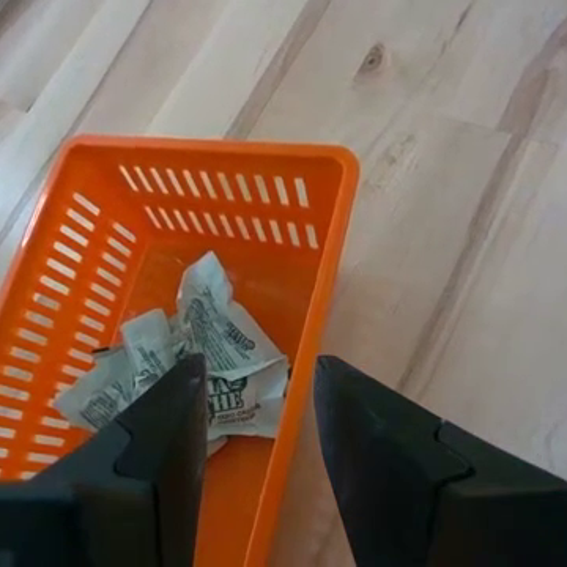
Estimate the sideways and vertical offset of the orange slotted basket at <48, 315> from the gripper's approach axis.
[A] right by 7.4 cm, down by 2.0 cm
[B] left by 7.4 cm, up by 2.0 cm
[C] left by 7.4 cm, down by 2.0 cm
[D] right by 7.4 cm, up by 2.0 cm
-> [C]
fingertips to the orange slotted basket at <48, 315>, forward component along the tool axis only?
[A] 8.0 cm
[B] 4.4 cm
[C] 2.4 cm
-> [A]
